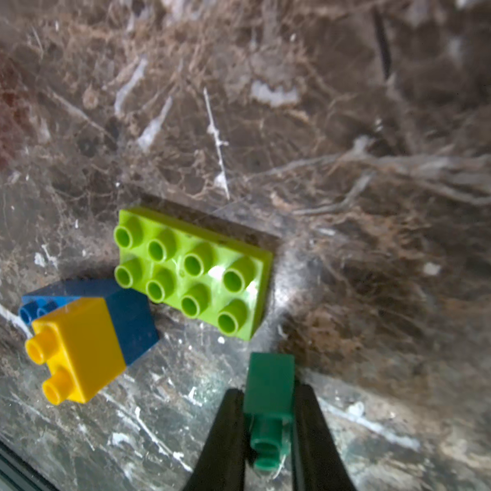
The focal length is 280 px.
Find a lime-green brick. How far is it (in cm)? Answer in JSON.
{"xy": [200, 271], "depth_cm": 9.8}
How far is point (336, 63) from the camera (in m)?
0.08
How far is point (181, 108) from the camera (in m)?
0.10
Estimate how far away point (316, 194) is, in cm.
8.9
